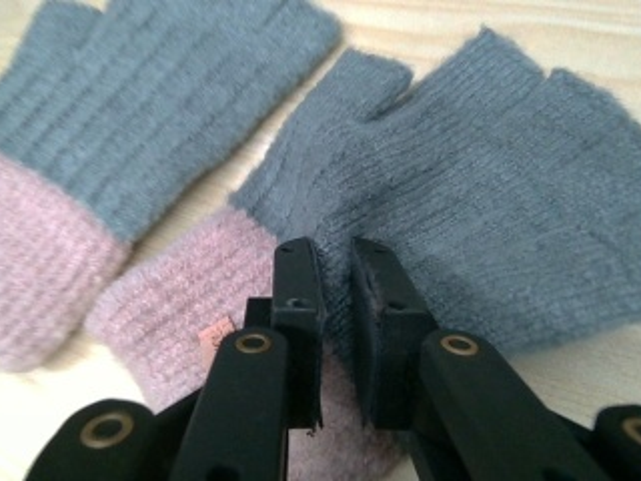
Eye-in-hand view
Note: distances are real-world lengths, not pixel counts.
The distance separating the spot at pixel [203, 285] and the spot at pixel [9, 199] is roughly 0.084 m.
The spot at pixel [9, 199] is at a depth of 0.130 m.
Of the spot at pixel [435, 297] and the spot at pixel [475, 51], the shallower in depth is the spot at pixel [435, 297].
